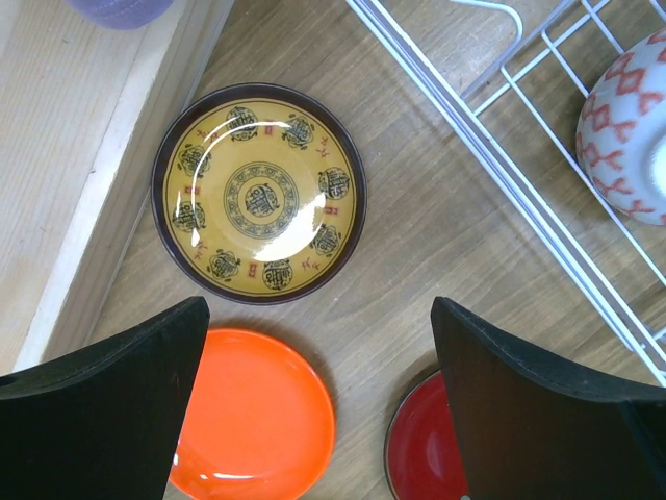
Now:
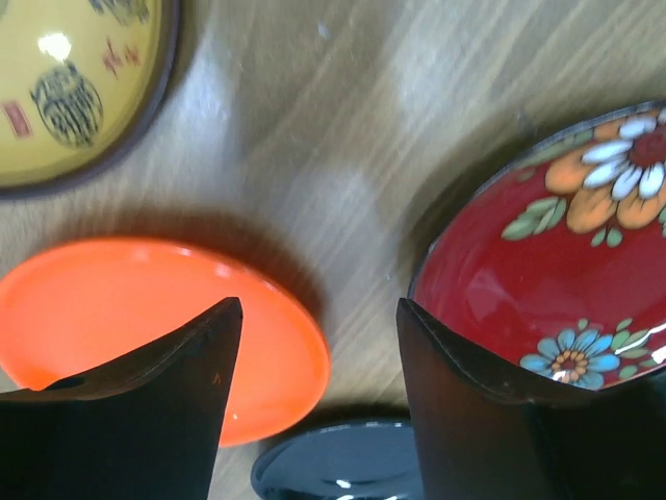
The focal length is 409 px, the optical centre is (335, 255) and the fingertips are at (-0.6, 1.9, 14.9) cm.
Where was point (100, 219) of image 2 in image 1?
[252, 322]
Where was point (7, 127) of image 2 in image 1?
[246, 271]
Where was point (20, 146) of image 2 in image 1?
[247, 280]
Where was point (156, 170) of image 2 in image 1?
[292, 311]
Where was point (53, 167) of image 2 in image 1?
[256, 293]
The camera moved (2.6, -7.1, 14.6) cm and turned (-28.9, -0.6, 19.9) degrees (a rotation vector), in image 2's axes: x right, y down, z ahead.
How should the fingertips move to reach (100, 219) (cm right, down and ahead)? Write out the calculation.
In image 1: (252, 322)
Lens distortion: small
Corrected for the turn = (252, 322) rotated by (28.9, 0.6, -19.9) degrees = (246, 139)
Parallax in x = 246 - 100 = 146 px
Pixels from centre = 246 - 335 = -89 px
Depth = (focal length · move right - pixels from centre · move ahead) / parallax = (409 · 2.6 - (-89) · 14.6) / 146 = (1063.4 - (-1299.4)) / 146 = 2362.8 / 146 = 16.2 cm
Right of the camera = (x - centre x) · depth / focal length = (100 - 335) · 16.2 / 409 = -9.3 cm
Down from the camera = (y - centre y) · depth / focal length = (219 - 255) · 16.2 / 409 = -1.4 cm
Offset = (right, down, depth) - fingertips = (-9.3, -1.4, 16.2) - (-0.6, 1.9, 14.9) = (-8.7, -3.3, 1.3) cm
Would closing now pinch that exact spot? no
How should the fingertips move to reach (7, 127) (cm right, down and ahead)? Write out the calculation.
In image 1: (246, 271)
Lens distortion: small
Corrected for the turn = (246, 271) rotated by (28.9, 0.6, -19.9) degrees = (216, 88)
Parallax in x = 216 - 7 = 209 px
Pixels from centre = 216 - 335 = -119 px
Depth = (focal length · move right - pixels from centre · move ahead) / parallax = (409 · 2.6 - (-119) · 14.6) / 209 = (1063.4 - (-1737.4)) / 209 = 2800.8 / 209 = 13.4 cm
Right of the camera ≈ -10.9 cm
Down from the camera ≈ -4.2 cm
Offset = (right, down, depth) - fingertips = (-10.9, -4.2, 13.4) - (-0.6, 1.9, 14.9) = (-10.3, -6.1, -1.5) cm
Would closing now pinch that exact spot? no
